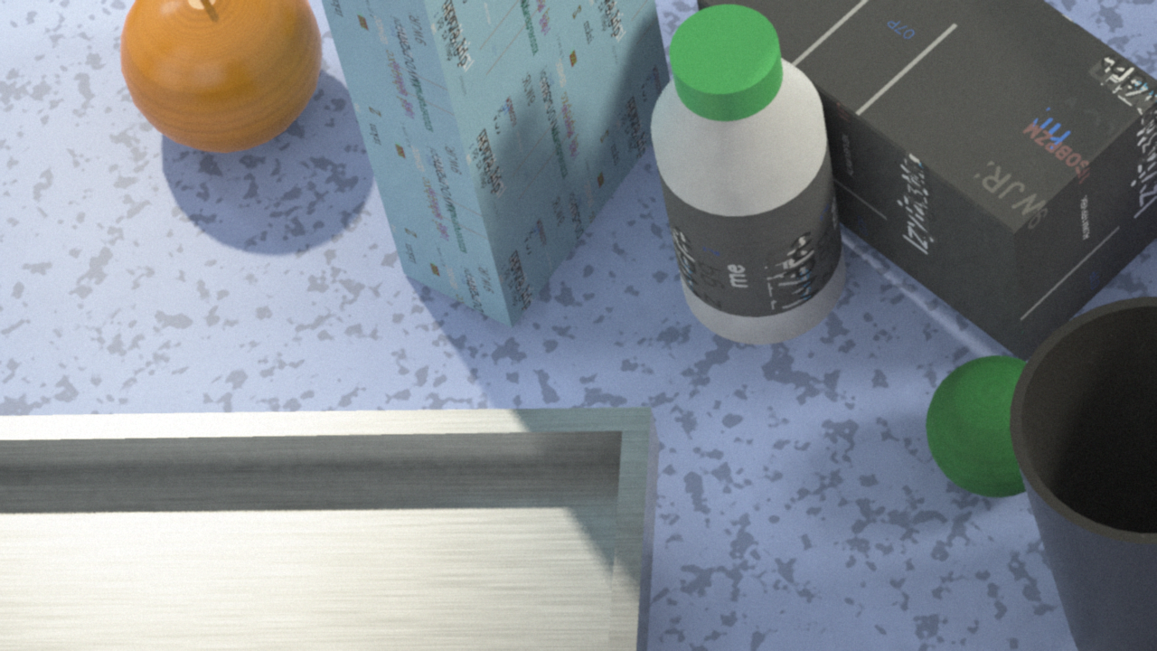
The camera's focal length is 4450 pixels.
Input: How far away does the bottle located at (747, 181) sit from the point where this was shot? (Unit: centimetres)
Output: 123 cm.
Input: Tell me how far into the scene the ball located at (976, 427) sits, measured from the camera. (Unit: centimetres)
Output: 123 cm.
Input: Q: distance between point (1040, 280) and point (1011, 305)? (Unit: centimetres)
Output: 1 cm.
Input: Depth of point (1040, 280) from the viewer? (Unit: centimetres)
Output: 125 cm.
Input: How much distance lies between the bottle located at (747, 181) and the ball located at (976, 427), point to point? (Unit: centimetres)
Output: 9 cm.
